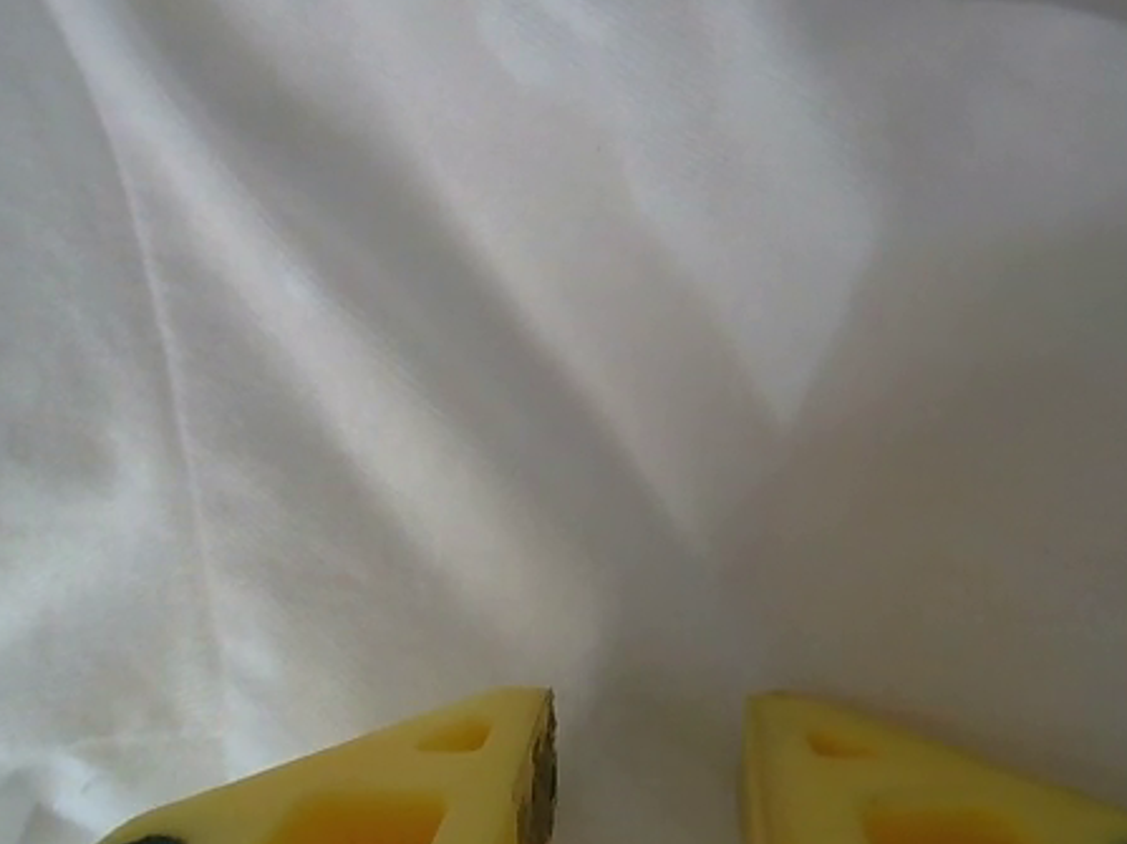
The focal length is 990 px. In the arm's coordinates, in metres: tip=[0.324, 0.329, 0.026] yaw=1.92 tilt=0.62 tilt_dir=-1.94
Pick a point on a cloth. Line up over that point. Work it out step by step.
Cloth: at (654, 250)
Spot straight below the gripper: (662, 727)
Error right in the image ≈ 0.000 m
Error up in the image ≈ 0.046 m
Image right, in the arm's axes = (cos(yaw), sin(yaw)) = (cos(1.92), sin(1.92)) = (-0.342, 0.940)
Image up, in the arm's axes = (-sin(yaw), cos(yaw)) = (-0.940, -0.342)
Move = error right * image right + error up * image up = 0.000 * (-0.342, 0.940) + 0.046 * (-0.940, -0.342) = (-0.043, -0.016) m
Goal = tip + move = (0.324, 0.329) + (-0.043, -0.016) = (0.281, 0.313) m
Distance to move = sqrt((-0.043)^2 + (-0.016)^2) = 0.046 m
Lined up before the move (within 0.02 m)? 0.046 >= 0.02, so no
